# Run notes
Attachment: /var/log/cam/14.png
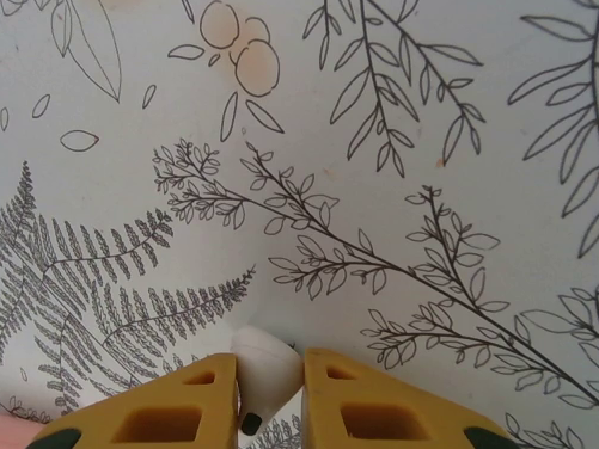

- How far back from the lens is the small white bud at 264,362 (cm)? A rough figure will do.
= 9
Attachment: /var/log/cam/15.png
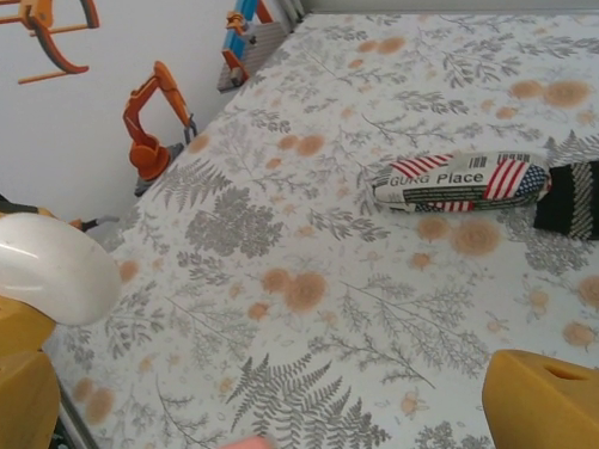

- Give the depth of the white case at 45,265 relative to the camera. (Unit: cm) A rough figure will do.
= 14
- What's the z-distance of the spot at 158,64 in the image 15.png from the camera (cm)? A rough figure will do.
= 76
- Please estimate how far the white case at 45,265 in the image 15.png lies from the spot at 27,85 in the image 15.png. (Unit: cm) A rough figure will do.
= 61
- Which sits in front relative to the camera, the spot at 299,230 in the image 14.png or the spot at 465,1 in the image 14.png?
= spot at 465,1 in the image 14.png
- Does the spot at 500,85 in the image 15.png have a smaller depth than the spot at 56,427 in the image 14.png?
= no
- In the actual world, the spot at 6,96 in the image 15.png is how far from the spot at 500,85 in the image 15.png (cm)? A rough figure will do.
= 64
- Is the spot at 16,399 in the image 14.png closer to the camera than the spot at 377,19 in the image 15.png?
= yes
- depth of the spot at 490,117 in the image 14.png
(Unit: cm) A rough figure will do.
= 7
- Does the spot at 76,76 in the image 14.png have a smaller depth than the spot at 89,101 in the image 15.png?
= yes
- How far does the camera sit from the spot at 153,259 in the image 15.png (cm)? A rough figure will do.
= 63
